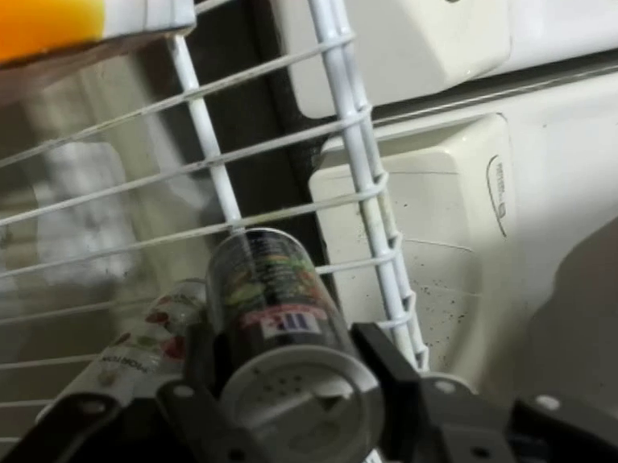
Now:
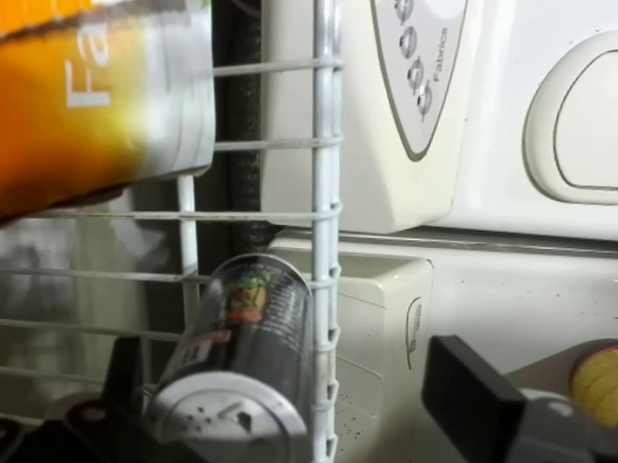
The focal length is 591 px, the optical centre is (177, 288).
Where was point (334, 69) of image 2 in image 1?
out of view
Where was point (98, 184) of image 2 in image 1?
[57, 41]
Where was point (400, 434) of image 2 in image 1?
[511, 309]
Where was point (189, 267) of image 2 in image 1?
[211, 149]
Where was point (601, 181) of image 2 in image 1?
out of view
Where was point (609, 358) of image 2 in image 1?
out of view
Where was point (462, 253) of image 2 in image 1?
[536, 95]
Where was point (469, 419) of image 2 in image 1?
on the gripper
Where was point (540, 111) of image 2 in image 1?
out of view
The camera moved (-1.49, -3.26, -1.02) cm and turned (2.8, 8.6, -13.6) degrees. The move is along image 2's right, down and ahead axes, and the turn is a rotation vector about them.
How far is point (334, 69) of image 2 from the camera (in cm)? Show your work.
Same point in image 1: out of view, so can't triangulate
Estimated depth ≈ 20.2 cm
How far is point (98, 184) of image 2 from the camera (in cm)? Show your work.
Same point in image 1: (57, 41)
Lens distortion: small
With the camera's turn undone = (57, 41) rotated by (-2.8, -8.6, 13.6) degrees = (26, 34)
Shift in y = 34 - 184 = -150 px
Pixels from centre = 34 - 288 = -254 px
Depth = (focal length × move down - pixels from centre × move ahead) / shift = (591 × (-3.26) - (-254) × (-1.02)) / (-150) = (-1926.66 - 259.08) / (-150) = -2185.74 / (-150) = 14.6 cm
